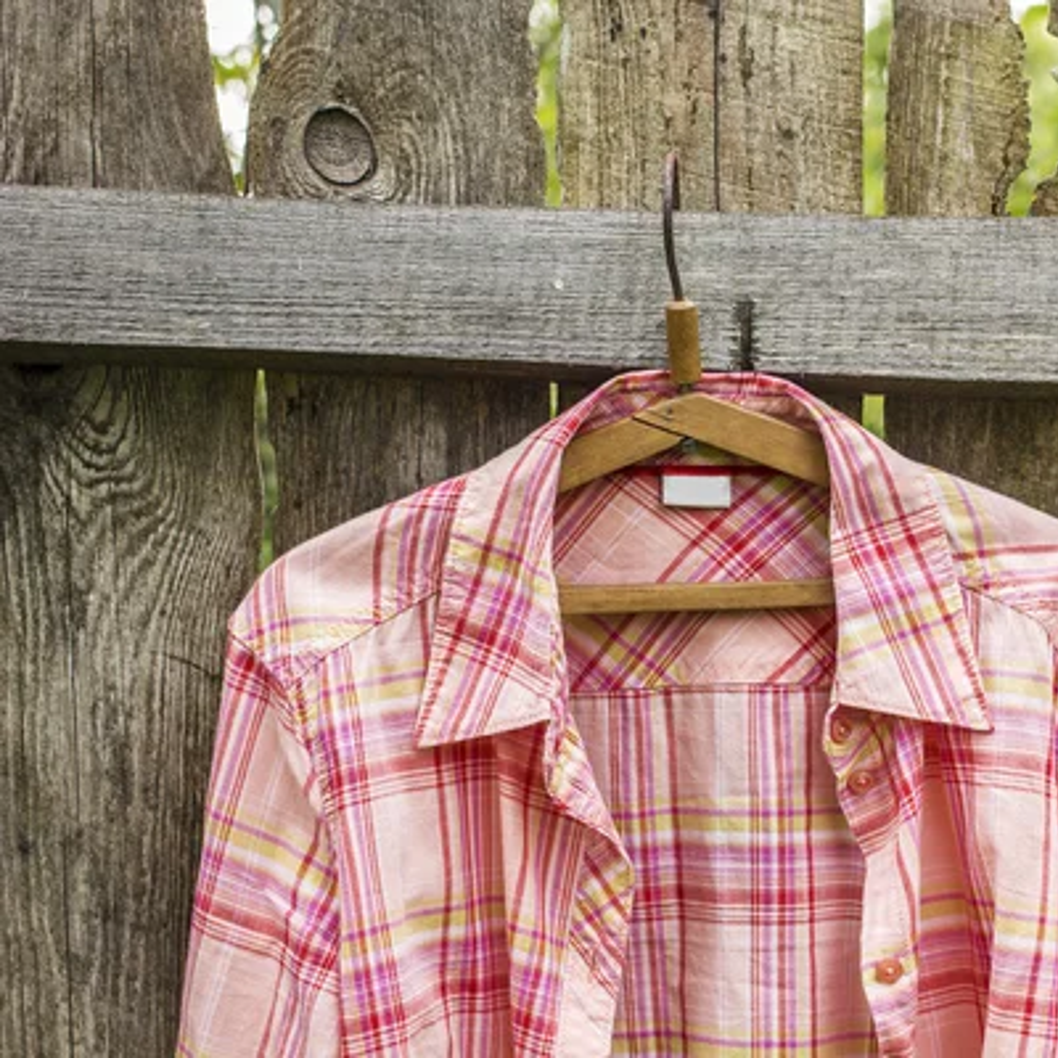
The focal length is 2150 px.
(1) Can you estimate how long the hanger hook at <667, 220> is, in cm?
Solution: 6.6
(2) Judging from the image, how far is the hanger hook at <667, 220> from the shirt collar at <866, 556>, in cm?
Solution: 17.5
